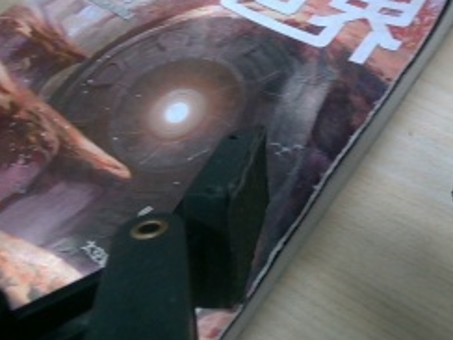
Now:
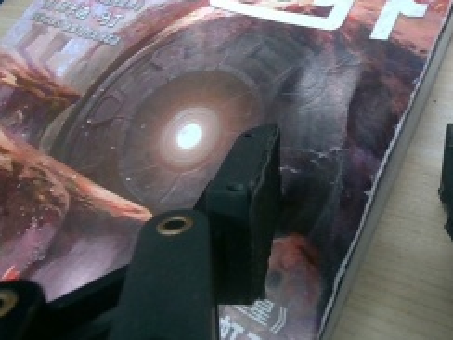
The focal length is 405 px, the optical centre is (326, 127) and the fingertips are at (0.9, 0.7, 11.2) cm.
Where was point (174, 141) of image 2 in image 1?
[163, 114]
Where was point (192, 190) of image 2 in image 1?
[169, 158]
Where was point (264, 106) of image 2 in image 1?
[247, 100]
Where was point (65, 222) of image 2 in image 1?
[50, 164]
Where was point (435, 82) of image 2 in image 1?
[397, 109]
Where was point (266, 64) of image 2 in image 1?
[256, 64]
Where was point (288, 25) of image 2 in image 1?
[283, 35]
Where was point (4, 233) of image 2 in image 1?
out of view
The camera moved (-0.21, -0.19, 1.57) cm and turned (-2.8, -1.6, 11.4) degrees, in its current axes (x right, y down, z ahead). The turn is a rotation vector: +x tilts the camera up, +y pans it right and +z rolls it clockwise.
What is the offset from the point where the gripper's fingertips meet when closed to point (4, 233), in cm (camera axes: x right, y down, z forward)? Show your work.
Same point in image 1: out of view, so can't triangulate
Depth ≈ 12.9 cm
Right of the camera = (x - centre x) × depth / focal length = (4 - 326) × 12.9 / 405 = -10.3 cm
Down from the camera = (y - centre y) × depth / focal length = (233 - 127) × 12.9 / 405 = 3.4 cm
Offset = (right, down, depth) - fingertips = (-10.3, 3.4, 12.9) - (0.9, 0.7, 11.2) = (-11.2, 2.7, 1.7) cm
Would the fingertips close on that exact spot? no
